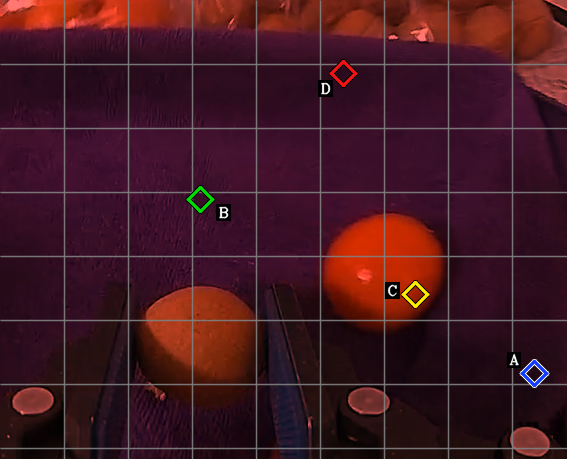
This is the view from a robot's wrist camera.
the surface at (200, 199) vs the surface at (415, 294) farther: The surface at (200, 199).
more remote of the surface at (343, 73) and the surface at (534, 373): The surface at (343, 73).
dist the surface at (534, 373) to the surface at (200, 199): 11.4 centimeters.
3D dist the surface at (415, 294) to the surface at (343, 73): 7.6 centimeters.
